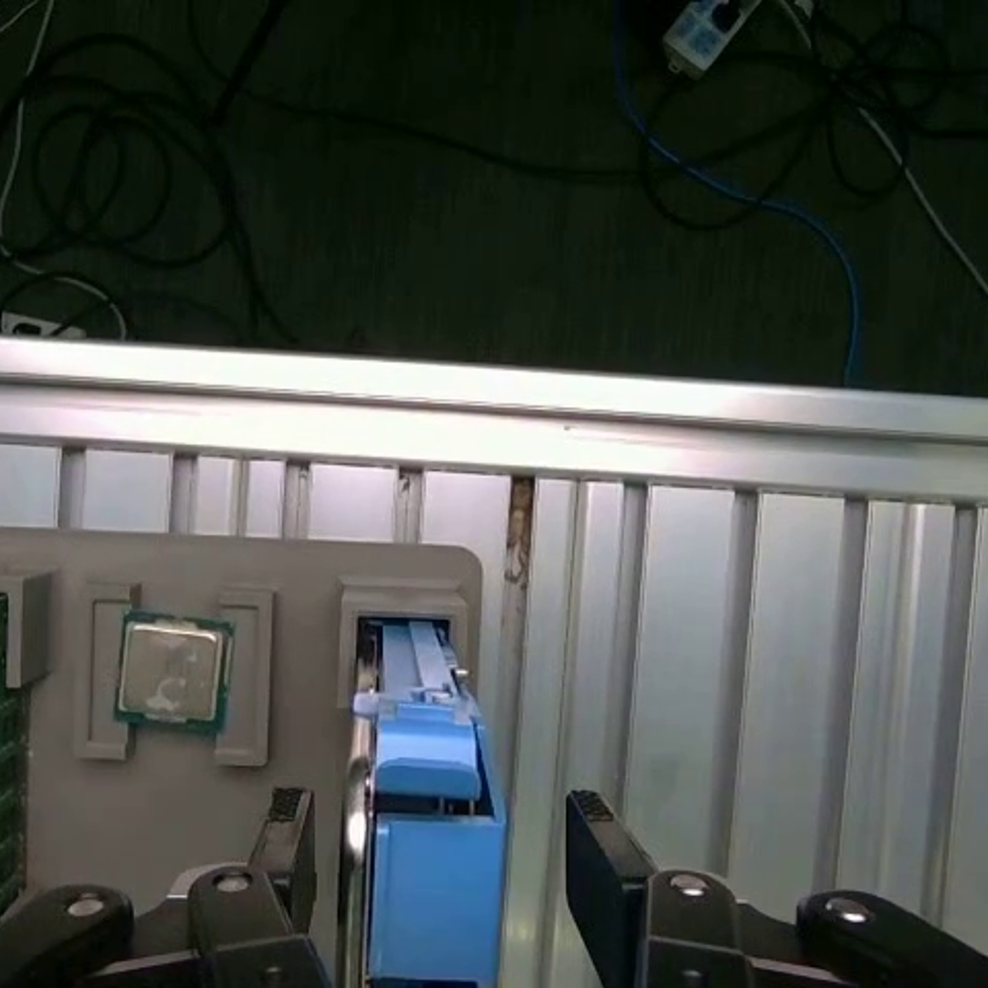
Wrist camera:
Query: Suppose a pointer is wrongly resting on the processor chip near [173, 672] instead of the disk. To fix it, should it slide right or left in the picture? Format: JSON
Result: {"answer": "right"}
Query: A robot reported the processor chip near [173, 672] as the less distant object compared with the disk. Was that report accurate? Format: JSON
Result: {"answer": "no"}
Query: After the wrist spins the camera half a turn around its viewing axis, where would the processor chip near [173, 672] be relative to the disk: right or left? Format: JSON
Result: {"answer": "right"}
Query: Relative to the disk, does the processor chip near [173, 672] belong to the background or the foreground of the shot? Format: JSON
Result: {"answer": "the background"}
